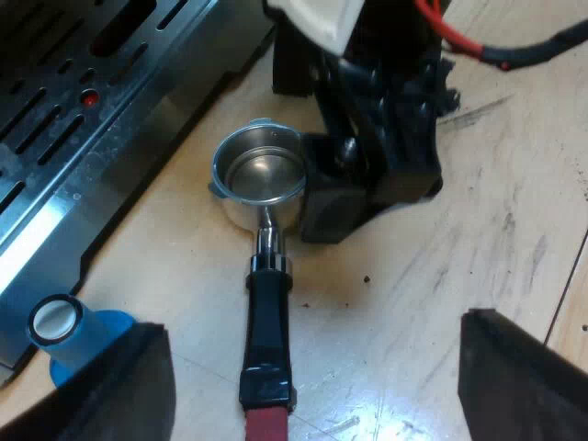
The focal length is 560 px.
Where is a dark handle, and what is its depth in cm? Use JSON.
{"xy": [266, 374], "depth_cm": 26.9}
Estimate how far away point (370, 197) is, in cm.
21.2
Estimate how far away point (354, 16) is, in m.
0.189
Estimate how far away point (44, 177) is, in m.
0.289
